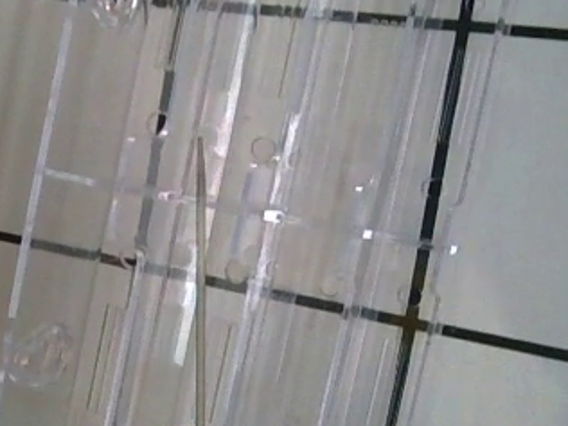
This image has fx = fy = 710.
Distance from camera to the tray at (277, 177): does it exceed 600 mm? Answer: no
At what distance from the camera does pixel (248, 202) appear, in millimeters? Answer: 256 mm
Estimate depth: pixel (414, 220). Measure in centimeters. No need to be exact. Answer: 25 cm
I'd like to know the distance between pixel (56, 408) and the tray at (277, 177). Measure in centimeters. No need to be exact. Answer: 13 cm
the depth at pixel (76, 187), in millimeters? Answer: 271 mm
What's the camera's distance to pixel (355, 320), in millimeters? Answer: 249 mm
